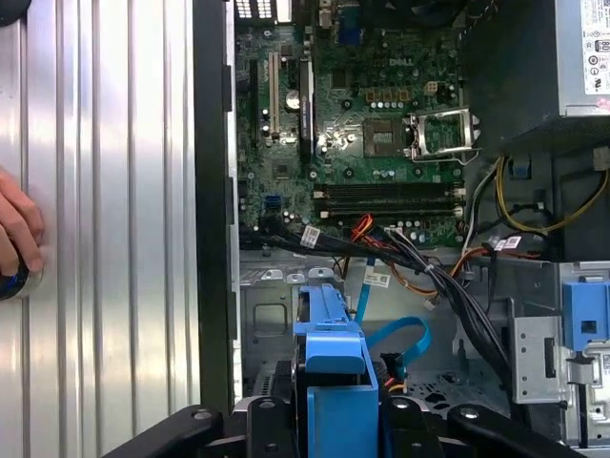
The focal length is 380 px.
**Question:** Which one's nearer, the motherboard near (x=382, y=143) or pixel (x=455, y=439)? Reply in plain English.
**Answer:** Comparing how far the motherboard near (x=382, y=143) and pixel (x=455, y=439) are from the camera, the nearer is pixel (x=455, y=439).

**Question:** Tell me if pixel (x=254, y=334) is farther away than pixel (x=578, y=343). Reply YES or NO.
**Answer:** YES.

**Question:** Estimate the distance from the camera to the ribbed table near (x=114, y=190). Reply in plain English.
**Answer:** The camera sees the ribbed table near (x=114, y=190) at a depth of 16.6 in.

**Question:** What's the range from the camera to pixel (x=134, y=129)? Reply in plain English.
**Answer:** The range from the camera to pixel (x=134, y=129) is 16.6 in.

